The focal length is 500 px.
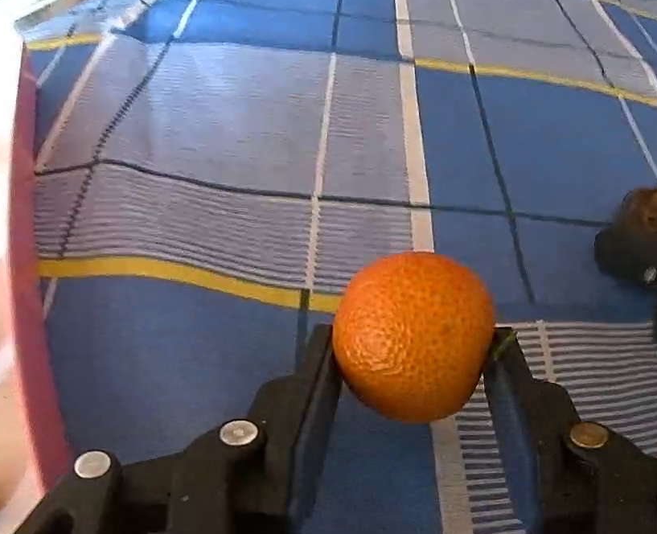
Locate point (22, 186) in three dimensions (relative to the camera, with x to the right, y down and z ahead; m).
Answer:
(-0.121, -0.027, 0.165)

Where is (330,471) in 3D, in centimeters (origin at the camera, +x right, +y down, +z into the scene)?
(-0.1, 5.6, 12.7)

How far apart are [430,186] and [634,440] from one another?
125mm

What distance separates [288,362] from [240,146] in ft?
0.326

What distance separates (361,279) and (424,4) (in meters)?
0.266

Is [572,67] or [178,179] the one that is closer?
[178,179]

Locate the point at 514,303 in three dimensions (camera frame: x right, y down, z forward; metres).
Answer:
(0.064, 0.014, 0.163)

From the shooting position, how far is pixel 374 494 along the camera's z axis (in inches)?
4.84

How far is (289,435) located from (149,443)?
0.067 metres

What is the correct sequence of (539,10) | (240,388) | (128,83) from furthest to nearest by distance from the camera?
(539,10), (128,83), (240,388)

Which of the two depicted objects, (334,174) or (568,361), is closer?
(568,361)

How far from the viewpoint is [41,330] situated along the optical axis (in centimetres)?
14.0

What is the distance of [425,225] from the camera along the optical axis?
0.183 m

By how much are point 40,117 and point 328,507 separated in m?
0.218

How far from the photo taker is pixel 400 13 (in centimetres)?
28.5

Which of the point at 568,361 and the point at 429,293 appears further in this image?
the point at 568,361

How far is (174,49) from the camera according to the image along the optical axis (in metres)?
0.244

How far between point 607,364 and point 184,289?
14.2 centimetres

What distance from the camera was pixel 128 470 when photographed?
78 mm

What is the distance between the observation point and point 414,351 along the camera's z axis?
96mm

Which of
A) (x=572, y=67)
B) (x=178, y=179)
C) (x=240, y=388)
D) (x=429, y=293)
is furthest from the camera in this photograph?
(x=572, y=67)

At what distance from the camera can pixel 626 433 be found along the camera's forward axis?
13.2 cm

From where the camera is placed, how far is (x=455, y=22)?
0.282 meters
